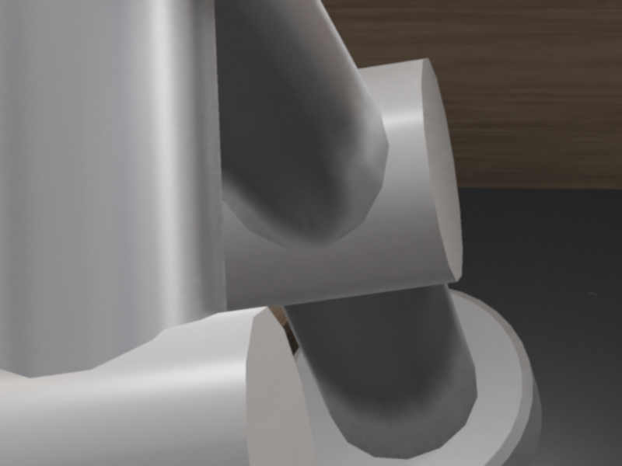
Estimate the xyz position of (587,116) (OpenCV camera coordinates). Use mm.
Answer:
(123, -52, 1105)

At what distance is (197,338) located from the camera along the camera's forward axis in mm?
579

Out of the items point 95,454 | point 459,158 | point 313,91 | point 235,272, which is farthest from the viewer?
point 459,158

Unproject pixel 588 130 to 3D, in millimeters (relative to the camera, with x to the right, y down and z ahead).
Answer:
(124, -46, 1114)

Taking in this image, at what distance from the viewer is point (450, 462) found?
105.6 cm

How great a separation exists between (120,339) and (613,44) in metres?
0.516

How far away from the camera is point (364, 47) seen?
108.5 centimetres

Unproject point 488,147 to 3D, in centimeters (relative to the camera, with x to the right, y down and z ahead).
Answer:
(8.1, -3.9, 113.9)

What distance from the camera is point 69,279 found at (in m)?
0.583

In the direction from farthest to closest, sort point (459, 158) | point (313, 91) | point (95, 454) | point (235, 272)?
point (459, 158)
point (235, 272)
point (313, 91)
point (95, 454)

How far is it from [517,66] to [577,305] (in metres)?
0.118

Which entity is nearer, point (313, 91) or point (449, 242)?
point (313, 91)

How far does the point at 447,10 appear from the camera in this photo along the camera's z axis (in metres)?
1.052

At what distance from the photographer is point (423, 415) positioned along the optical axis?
1.035 metres

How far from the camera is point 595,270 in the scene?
113.1 cm

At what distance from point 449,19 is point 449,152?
10.9 cm

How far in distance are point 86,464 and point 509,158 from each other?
1.986 feet

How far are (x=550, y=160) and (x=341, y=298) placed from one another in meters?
0.222

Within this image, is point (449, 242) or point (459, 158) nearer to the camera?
point (449, 242)

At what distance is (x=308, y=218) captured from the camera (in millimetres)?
872

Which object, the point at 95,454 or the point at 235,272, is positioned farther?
the point at 235,272

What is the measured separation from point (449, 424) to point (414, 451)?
1.9 centimetres

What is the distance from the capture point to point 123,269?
585mm
